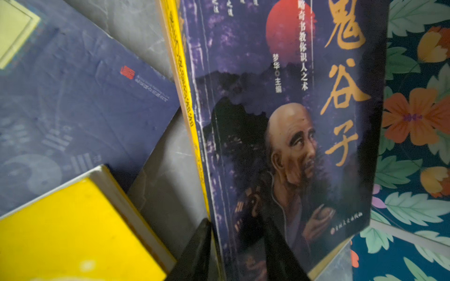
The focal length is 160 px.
Teleop check: in the wrist view, should I jog up or down to line up with the purple-blue bearded-man book located at (280, 109), and how far?
Roughly 57 millimetres up.
After going 20 millimetres forward, am I still short of the purple-blue bearded-man book located at (280, 109)? Yes or no?
yes
State whether the purple-blue bearded-man book located at (280, 109) appears left or right of the gripper.
Looks like right.
